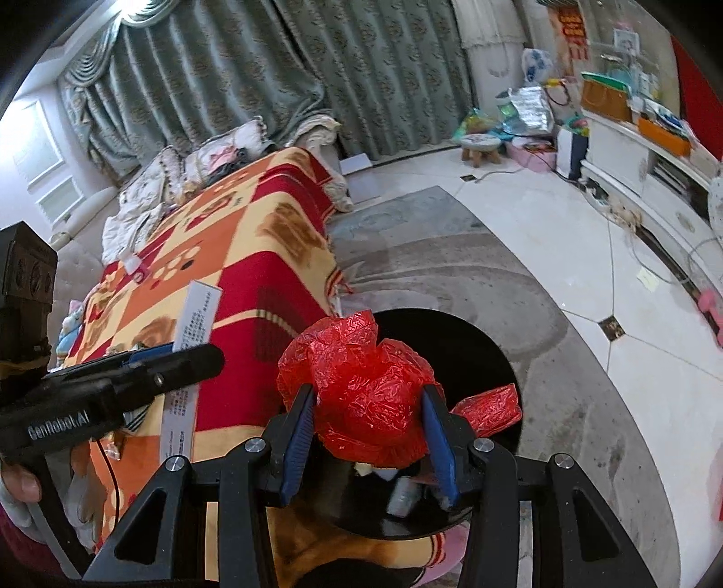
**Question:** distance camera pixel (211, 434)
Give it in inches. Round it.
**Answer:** approximately 9 inches

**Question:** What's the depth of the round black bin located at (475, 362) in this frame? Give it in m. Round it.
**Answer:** approximately 0.23 meters

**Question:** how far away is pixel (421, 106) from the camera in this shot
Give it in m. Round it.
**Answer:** approximately 1.61 meters

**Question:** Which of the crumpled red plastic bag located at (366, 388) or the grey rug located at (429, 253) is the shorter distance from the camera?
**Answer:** the crumpled red plastic bag

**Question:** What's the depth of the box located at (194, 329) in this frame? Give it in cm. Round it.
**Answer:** approximately 13 centimeters

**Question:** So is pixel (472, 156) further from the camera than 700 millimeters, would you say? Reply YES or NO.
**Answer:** YES

